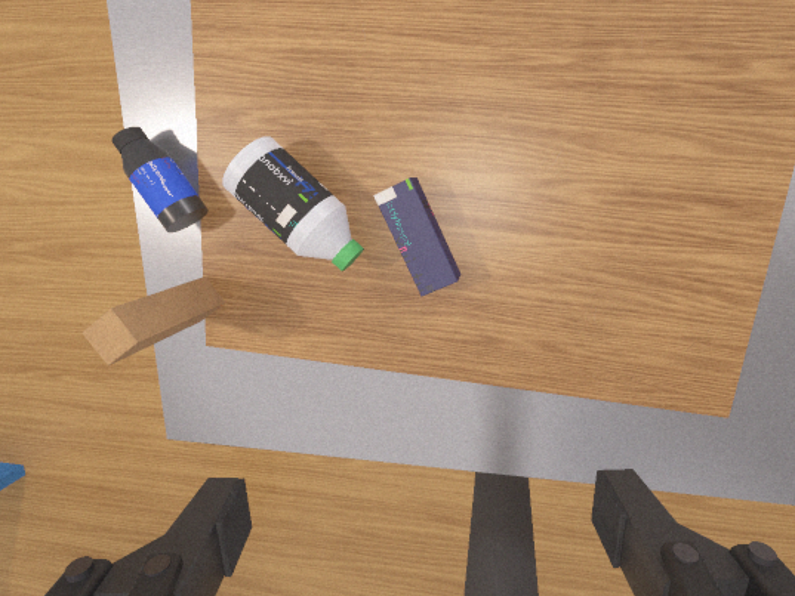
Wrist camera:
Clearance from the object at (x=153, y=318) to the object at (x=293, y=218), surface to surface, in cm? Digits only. 10.7
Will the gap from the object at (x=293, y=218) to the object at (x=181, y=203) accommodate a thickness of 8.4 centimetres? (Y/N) N
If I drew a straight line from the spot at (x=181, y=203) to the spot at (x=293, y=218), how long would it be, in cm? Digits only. 12.8
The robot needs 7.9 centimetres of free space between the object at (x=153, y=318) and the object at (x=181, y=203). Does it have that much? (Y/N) N
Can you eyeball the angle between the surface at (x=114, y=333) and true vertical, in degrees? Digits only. 90
